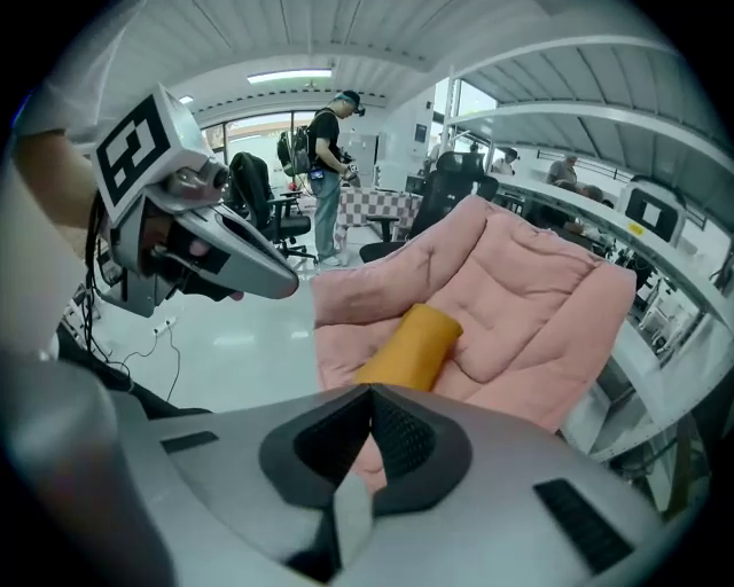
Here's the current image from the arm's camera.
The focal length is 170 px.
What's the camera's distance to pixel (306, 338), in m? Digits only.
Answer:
1.109
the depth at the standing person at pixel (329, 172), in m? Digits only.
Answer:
1.341
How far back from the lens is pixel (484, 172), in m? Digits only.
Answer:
0.743
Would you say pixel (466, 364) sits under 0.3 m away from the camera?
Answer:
no
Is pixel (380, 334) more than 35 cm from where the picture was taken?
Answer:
yes
